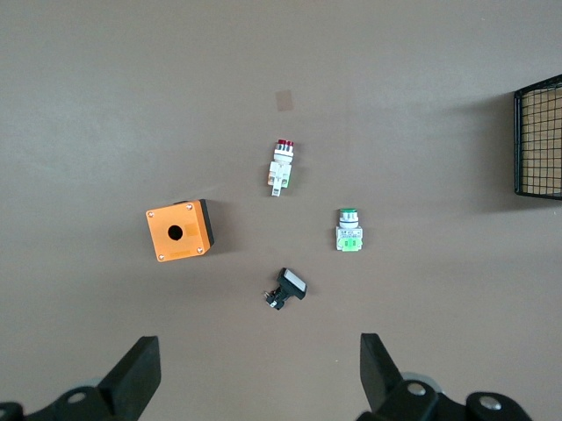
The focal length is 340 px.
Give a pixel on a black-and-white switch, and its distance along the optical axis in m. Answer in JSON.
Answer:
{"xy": [287, 288], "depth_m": 0.526}

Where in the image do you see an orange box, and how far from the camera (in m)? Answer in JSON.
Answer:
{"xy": [178, 231], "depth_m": 0.501}

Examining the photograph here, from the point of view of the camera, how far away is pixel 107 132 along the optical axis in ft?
1.74

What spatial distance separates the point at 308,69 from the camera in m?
0.51

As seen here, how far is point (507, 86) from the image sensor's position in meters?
0.51

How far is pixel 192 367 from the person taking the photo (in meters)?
0.59

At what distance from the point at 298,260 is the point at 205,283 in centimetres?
15.9

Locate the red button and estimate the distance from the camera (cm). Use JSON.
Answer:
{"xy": [281, 165], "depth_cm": 50.1}

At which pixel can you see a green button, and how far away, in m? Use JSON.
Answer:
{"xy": [348, 230], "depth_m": 0.518}

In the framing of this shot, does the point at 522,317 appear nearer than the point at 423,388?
No

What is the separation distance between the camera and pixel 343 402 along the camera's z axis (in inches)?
23.17

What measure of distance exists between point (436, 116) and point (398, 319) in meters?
0.33

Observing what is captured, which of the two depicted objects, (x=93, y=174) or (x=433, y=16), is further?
(x=93, y=174)

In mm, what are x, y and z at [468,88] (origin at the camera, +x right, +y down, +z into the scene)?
(277, -190, 507)

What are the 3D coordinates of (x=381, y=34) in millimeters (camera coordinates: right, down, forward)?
(145, -266, 499)

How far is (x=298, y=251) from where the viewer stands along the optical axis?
1.808 feet

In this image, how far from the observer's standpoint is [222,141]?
529 mm

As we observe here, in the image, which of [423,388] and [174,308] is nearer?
[423,388]

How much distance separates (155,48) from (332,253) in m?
0.42

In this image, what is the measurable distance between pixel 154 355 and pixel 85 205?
0.49 metres

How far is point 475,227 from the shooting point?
537 mm
